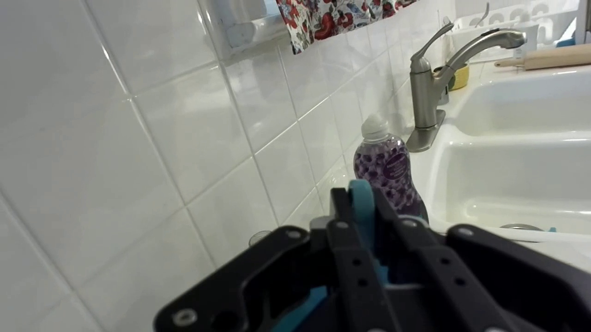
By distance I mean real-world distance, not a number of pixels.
As the crow flies, point [357, 137] to point [26, 151] is 53.3 centimeters.
Along the camera's viewing axis, point [451, 284] is 8.7 centimeters out.
The camera sees point [195, 89] at a depth of 34.0 centimeters.
Along the camera's viewing axis, point [357, 137] is 66.5 centimeters out.
Comparing point [105, 135] and point [504, 87], the more distant object is point [504, 87].
